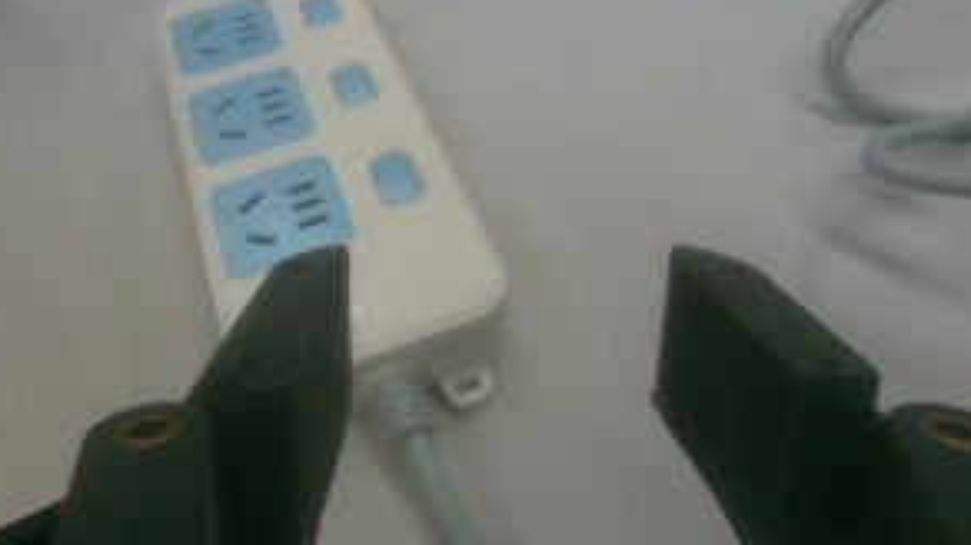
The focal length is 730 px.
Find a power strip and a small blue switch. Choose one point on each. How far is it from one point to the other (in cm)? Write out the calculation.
Power strip: pixel (310, 147), depth ≈ 20.9 cm
Small blue switch: pixel (394, 171), depth ≈ 20.1 cm
Offset across the image ≈ 2.6 cm
Depth offset = 20.9 - 20.1 = 0.8 cm
Distance = √(offset across the image² + depth offset²) = √(2.6² + 0.8²) = 2.7 cm
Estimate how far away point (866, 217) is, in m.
0.218
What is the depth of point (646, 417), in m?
0.187
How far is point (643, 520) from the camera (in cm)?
17.3
